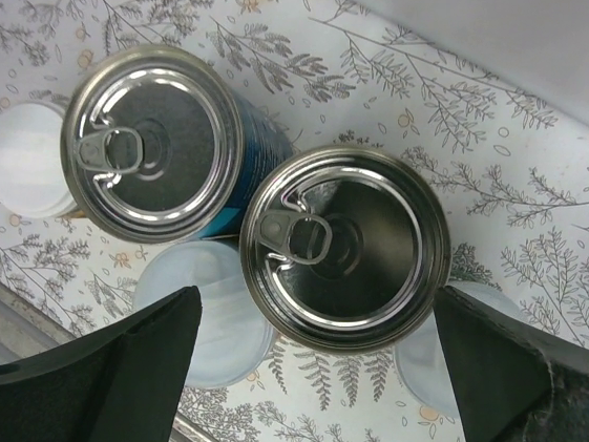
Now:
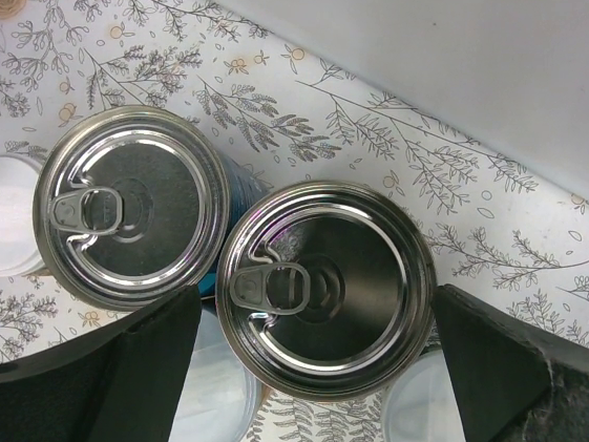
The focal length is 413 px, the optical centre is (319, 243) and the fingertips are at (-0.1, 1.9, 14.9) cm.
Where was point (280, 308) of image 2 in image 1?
[298, 255]
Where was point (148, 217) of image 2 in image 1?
[167, 155]
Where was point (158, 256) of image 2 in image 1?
[177, 192]
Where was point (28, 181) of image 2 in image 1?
[54, 126]
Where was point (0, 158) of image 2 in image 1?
[26, 104]
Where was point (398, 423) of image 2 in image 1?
[409, 350]
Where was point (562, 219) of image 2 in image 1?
[581, 156]
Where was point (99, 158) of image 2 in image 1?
[118, 98]
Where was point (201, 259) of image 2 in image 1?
[218, 194]
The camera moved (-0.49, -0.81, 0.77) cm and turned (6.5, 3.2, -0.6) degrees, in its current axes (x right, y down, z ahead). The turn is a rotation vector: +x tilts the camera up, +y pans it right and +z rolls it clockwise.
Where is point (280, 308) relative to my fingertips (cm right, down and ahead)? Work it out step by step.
In image 1: (298, 255)
Lens distortion: small
Without the rotation = (298, 255) rotated by (-6.5, -3.2, 0.6) degrees = (274, 302)
Parallax in x = 274 - 280 = -6 px, too small to triangulate
Depth by eye ~ 16.0 cm
Right of the camera = (x - centre x) * depth / focal length = (280 - 319) * 16.0 / 413 = -1.5 cm
Down from the camera = (y - centre y) * depth / focal length = (308 - 243) * 16.0 / 413 = 2.5 cm
From the fingertips = (right, down, depth) - fingertips = (-1.5, 2.5, 16.0) - (-0.1, 1.9, 14.9) = (-1.4, 0.6, 1.1) cm
Is that point where the fingertips would close? maybe
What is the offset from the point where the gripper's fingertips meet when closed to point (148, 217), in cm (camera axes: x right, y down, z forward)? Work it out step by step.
In image 1: (167, 155)
Lens distortion: small
Without the rotation = (167, 155) rotated by (-6.5, -3.2, 0.6) degrees = (144, 200)
Parallax in y = 200 - 217 = -17 px
Pixels from centre = 200 - 243 = -43 px
Depth = (focal length * move down - pixels from centre * move ahead) / parallax = (413 * (-0.81) - (-43) * 0.77) / (-17) = (-334.53 - (-33.11)) / (-17) = -301.42 / (-17) = 17.7 cm
Right of the camera = (x - centre x) * depth / focal length = (148 - 319) * 17.7 / 413 = -7.3 cm
Down from the camera = (y - centre y) * depth / focal length = (217 - 243) * 17.7 / 413 = -1.1 cm
From the fingertips = (right, down, depth) - fingertips = (-7.3, -1.1, 17.7) - (-0.1, 1.9, 14.9) = (-7.2, -3.0, 2.8) cm
Is that point where the fingertips would close? no
